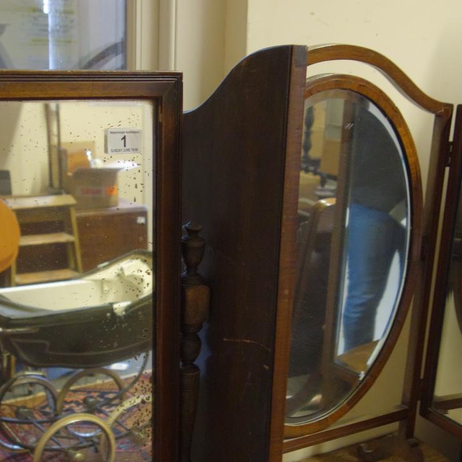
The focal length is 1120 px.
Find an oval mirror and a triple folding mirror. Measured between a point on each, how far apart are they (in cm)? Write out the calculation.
Oval mirror: at (347, 248), depth ≈ 138.3 cm
Triple folding mirror: at (399, 241), depth ≈ 141.6 cm
Gap across the image ≈ 7.1 cm
Depth gap = 141.6 - 138.3 = 3.3 cm
Distance = √(gap across the image² + depth gap²) = √(7.1² + 3.3²) = 7.8 cm
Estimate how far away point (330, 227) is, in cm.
136.6
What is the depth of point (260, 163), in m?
1.099
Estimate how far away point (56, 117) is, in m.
1.108
